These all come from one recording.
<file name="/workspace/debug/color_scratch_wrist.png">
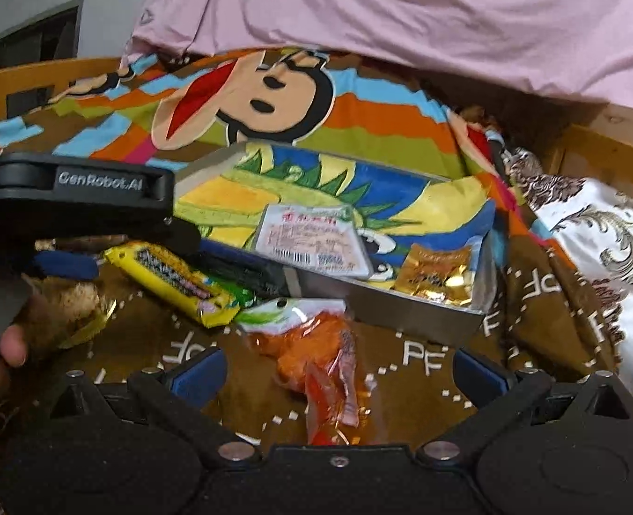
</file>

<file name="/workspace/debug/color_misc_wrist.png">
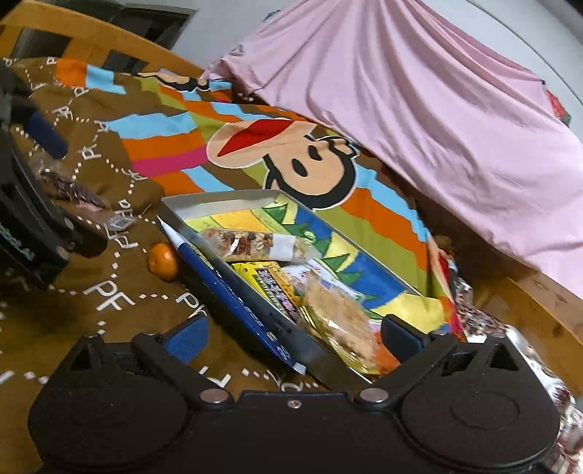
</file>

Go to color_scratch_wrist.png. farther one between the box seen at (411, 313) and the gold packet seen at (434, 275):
The gold packet
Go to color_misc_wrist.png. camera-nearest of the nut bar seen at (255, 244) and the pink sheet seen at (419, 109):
The nut bar
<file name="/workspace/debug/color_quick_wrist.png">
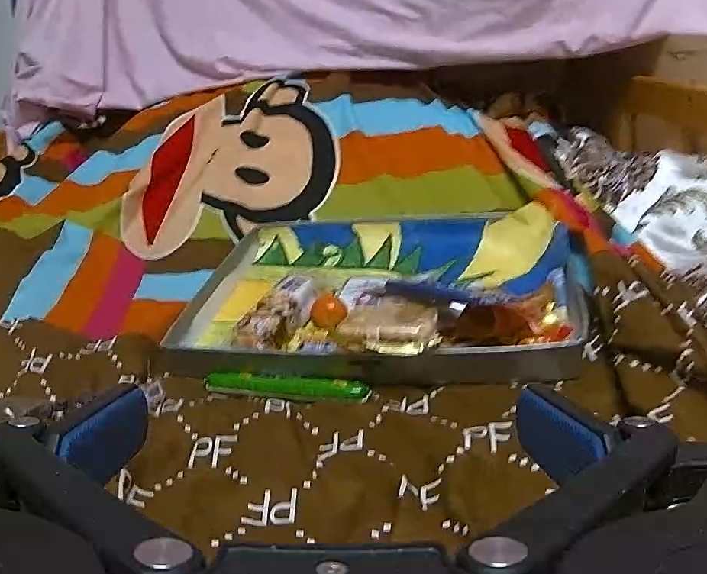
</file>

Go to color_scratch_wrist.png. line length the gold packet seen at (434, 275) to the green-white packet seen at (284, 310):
12 centimeters
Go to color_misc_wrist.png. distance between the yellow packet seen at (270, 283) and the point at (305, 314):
7 centimeters
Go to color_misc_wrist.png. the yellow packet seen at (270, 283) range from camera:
26 centimeters
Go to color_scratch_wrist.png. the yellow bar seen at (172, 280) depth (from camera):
23 centimeters
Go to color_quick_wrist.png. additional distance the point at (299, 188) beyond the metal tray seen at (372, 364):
30 centimeters
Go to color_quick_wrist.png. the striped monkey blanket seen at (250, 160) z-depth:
76 centimeters
